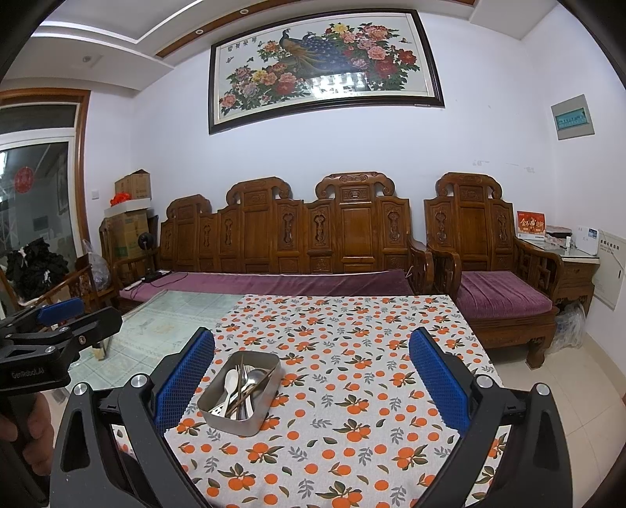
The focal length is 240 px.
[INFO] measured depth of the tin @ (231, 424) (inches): 13.6
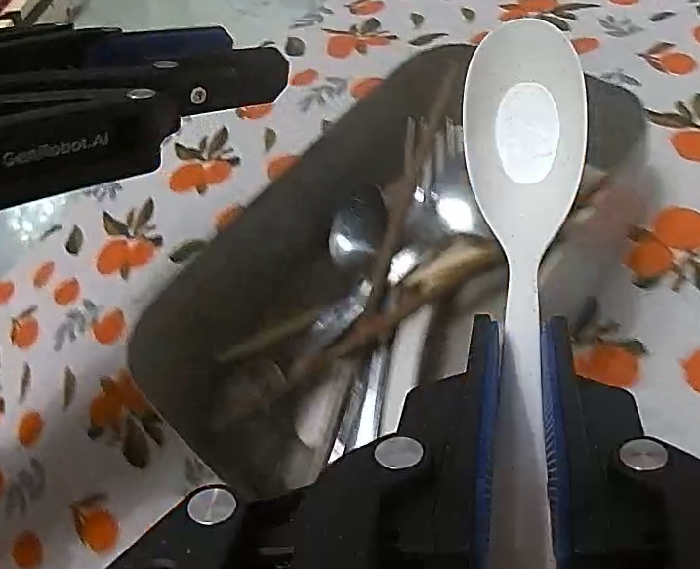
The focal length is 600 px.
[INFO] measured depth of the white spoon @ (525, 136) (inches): 5.8
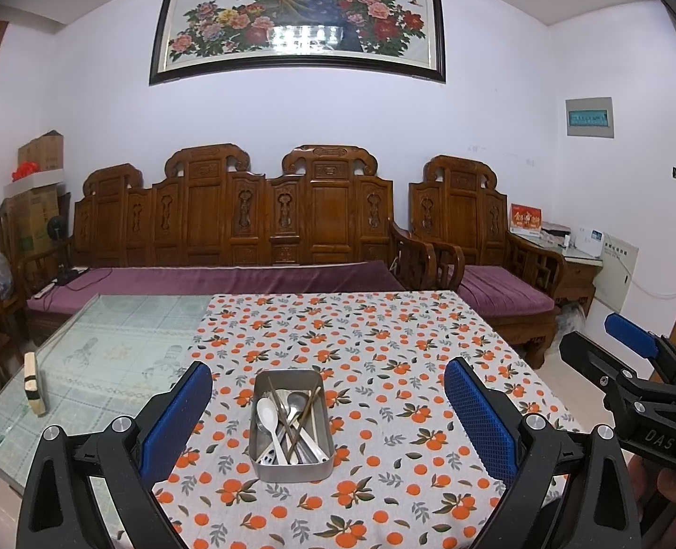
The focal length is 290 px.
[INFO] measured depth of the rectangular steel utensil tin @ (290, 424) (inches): 17.0
